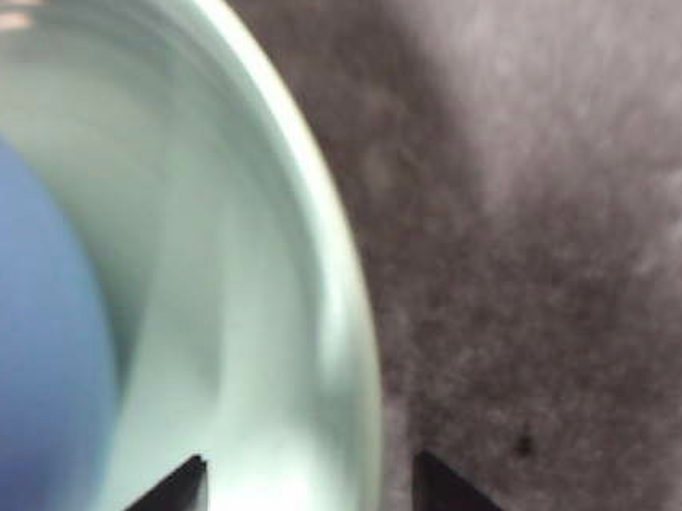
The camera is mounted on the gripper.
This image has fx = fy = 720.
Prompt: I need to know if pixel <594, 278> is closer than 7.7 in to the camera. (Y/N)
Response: Y

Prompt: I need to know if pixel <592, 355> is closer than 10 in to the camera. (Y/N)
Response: Y

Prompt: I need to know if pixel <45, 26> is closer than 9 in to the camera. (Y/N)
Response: Y

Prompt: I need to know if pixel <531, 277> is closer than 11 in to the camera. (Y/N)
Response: Y

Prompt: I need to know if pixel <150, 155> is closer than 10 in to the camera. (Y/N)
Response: Y

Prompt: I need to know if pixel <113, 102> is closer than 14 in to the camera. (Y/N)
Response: Y

